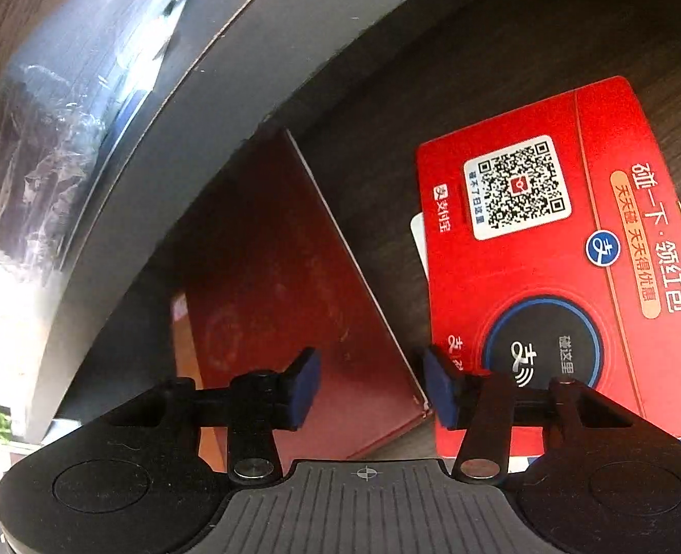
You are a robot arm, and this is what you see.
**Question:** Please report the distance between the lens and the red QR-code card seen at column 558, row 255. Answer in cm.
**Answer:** 11.3 cm

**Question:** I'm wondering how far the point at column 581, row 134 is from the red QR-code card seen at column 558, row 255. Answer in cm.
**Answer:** 4.7 cm

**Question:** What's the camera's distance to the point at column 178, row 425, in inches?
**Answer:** 2.8 in

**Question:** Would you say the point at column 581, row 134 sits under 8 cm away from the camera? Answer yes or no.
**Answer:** no

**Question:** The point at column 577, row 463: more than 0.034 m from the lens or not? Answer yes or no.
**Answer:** yes

